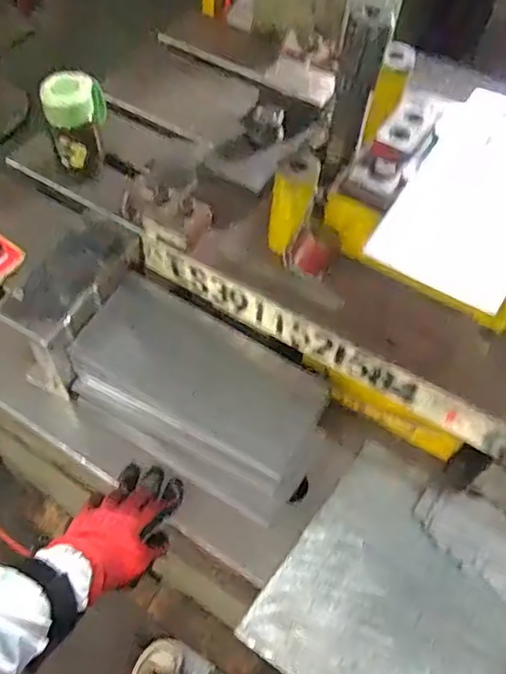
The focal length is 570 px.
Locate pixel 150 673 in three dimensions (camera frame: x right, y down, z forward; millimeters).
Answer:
(-226, 747, 1163)

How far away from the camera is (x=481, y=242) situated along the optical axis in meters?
0.538

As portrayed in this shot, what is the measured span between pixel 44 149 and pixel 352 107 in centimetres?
50.5

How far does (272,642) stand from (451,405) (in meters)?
0.282

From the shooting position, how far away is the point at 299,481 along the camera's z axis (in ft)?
1.988

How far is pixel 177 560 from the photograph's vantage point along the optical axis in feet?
4.084

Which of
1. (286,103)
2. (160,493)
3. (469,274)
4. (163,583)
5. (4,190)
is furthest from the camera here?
(163,583)

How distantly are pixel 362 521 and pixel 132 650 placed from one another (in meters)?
0.868

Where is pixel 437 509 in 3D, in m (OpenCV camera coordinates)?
(0.191, 0.182, 0.595)

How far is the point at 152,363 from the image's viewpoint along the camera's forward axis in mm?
624

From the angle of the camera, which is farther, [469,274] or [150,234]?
[150,234]

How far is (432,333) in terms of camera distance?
21.94 inches

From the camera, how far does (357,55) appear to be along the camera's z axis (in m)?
0.564

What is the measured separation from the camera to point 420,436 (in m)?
0.620

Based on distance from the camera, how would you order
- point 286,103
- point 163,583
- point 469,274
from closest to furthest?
point 469,274, point 286,103, point 163,583

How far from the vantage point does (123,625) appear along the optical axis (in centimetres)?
119.4

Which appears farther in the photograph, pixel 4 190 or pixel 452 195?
pixel 4 190

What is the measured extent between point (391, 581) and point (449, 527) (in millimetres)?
83

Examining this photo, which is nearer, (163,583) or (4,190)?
(4,190)

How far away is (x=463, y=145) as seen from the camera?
0.604 metres

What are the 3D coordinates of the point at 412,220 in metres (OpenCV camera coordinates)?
(0.140, -0.099, 0.547)

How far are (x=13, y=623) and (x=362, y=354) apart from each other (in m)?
0.390

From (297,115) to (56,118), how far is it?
1.037 ft
